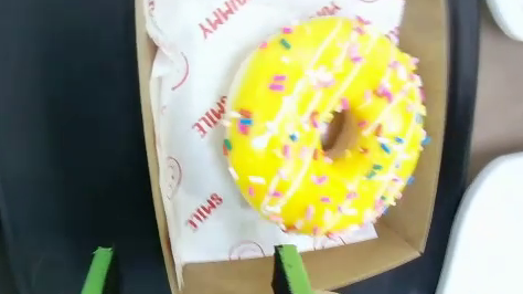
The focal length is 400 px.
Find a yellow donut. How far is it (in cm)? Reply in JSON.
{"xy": [329, 65], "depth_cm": 14.0}
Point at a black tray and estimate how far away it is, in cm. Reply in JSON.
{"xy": [35, 20], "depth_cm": 14.8}
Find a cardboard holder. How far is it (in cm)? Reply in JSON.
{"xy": [219, 289], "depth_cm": 17.1}
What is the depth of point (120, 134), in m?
0.168
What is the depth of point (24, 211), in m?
0.165
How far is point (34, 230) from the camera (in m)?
0.168
